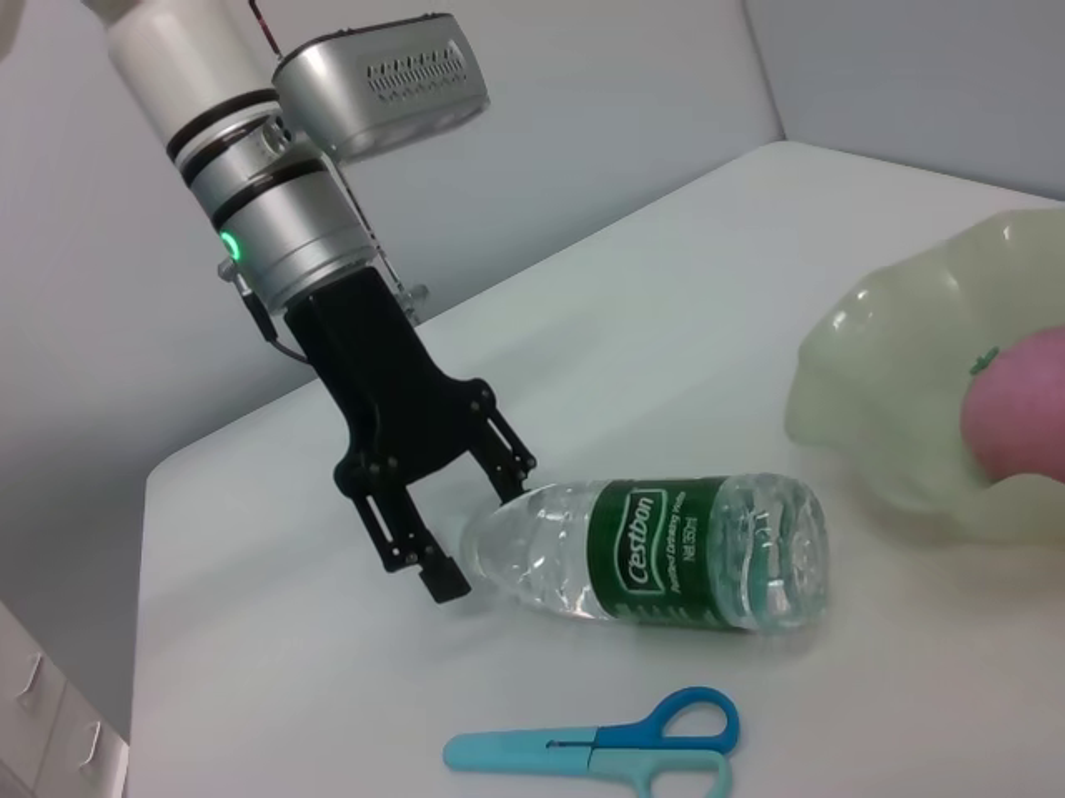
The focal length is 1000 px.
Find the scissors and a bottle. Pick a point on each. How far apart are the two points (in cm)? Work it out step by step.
Scissors: pixel (629, 752), depth ~ 37.1 cm
Bottle: pixel (726, 552), depth ~ 37.8 cm
Gap in the image plane ~ 8.1 cm
Depth gap = 37.8 - 37.1 = 0.7 cm
Straight-line distance = sqrt(gap in the image plane**2 + depth gap**2) = sqrt(8.1**2 + 0.7**2) = 8.1 cm
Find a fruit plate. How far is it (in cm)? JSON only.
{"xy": [886, 364], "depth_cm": 47.6}
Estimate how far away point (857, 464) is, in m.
0.389
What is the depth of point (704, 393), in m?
0.577
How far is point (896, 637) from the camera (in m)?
0.379
